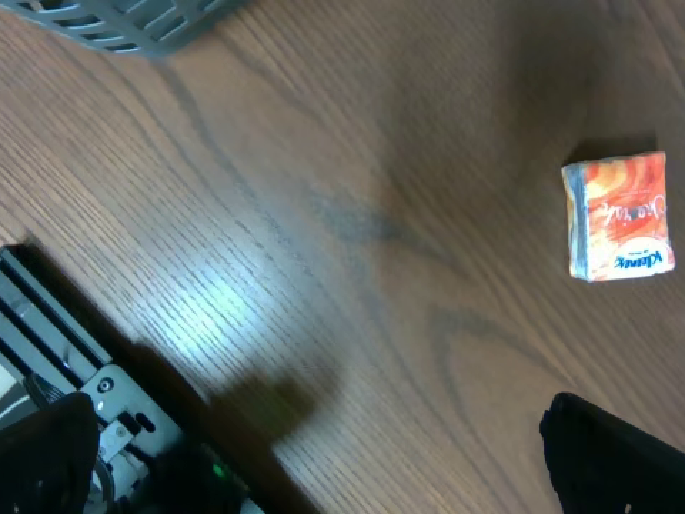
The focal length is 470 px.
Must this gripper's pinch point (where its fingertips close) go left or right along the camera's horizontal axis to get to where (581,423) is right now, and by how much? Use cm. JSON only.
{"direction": "right", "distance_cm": 4.9}

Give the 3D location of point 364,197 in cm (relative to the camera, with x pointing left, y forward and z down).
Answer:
(-1.4, 31.1, -3.9)

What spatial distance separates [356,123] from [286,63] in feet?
0.200

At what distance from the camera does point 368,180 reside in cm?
31.0

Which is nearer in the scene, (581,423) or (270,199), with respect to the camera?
(581,423)

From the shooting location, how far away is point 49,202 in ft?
1.014

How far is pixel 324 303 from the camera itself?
316 mm

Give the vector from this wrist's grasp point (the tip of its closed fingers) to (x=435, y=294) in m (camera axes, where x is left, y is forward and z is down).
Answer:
(-0.069, 0.221, -0.009)

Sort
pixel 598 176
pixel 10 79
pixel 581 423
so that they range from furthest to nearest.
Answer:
pixel 10 79
pixel 598 176
pixel 581 423

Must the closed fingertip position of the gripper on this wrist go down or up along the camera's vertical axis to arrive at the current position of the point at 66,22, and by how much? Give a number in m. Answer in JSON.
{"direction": "up", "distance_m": 0.146}

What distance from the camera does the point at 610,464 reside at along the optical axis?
77 millimetres

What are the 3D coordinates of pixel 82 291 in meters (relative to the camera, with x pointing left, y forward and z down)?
(0.183, 0.314, 0.024)

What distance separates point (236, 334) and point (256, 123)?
0.144 m

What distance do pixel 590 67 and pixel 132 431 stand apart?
377 millimetres

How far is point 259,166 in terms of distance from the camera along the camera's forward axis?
0.309 m

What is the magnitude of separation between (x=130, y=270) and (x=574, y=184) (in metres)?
0.296

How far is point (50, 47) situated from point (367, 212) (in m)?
0.243

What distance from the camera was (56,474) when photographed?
0.080 meters

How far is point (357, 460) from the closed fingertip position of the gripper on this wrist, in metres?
0.253

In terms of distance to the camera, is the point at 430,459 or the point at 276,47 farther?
the point at 430,459

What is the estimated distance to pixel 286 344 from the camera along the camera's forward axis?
1.041 feet

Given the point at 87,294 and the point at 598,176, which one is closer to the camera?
the point at 598,176

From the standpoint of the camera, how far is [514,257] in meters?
0.314

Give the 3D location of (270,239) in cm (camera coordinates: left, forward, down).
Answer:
(4.9, 31.2, -1.2)

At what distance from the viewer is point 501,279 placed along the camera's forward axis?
0.315 meters

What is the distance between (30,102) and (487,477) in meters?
0.408

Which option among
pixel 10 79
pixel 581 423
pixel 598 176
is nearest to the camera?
pixel 581 423
